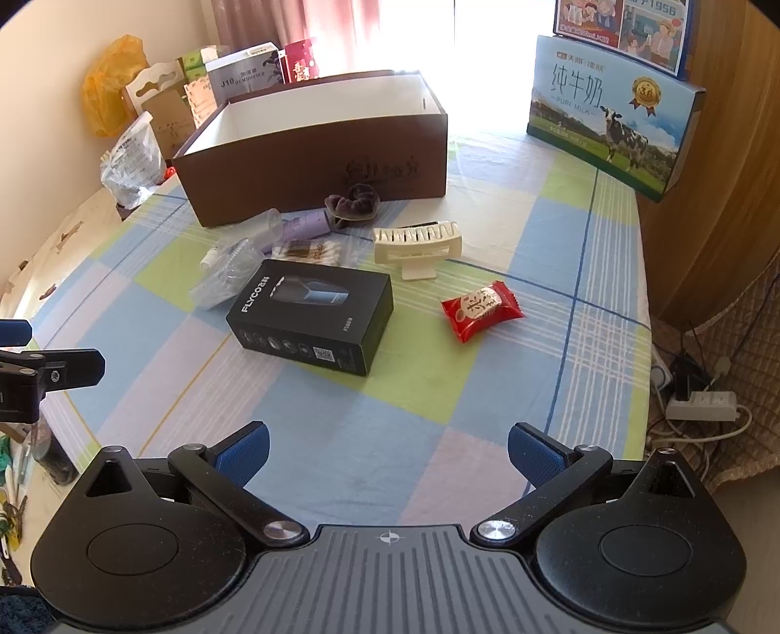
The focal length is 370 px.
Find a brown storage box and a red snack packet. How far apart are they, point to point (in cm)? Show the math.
Brown storage box: at (288, 146), depth ≈ 36.7 cm
Red snack packet: at (488, 307), depth ≈ 30.0 cm
Difference in the image plane ≈ 27.8 cm
Depth difference = 36.7 - 30.0 = 6.7 cm
Distance = √(difference in the image plane² + depth difference²) = √(27.8² + 6.7²) = 28.6 cm
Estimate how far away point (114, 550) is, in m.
0.041
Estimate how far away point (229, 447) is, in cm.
9.7
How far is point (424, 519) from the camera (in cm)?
22.9
